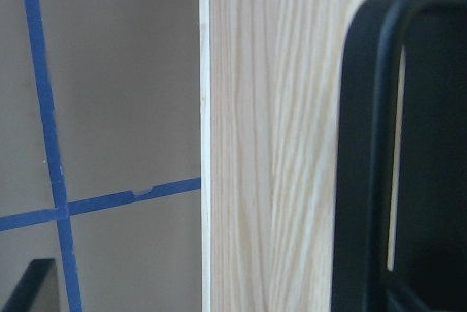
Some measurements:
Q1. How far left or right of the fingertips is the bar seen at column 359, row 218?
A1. right 3.9 cm

